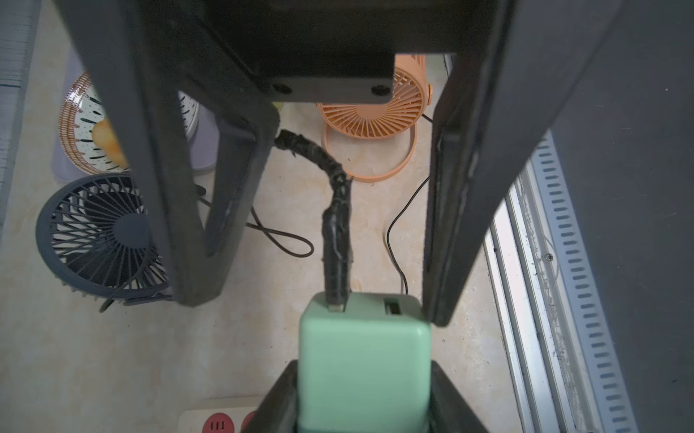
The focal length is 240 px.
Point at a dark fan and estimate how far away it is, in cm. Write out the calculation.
Pixel: (97, 248)
Edge pixels: (75, 181), (115, 299)
Size in pixels = sqrt((115 - 75)**2 + (299 - 181)**2) = 125 px
Physical size ~ 11.2 cm
Distance from the camera = focal length * physical size / size in pixels = 240 * 11.2 / 125 = 21.5 cm
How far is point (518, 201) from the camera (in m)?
0.331
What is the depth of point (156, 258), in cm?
26.1
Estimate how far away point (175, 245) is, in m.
0.061
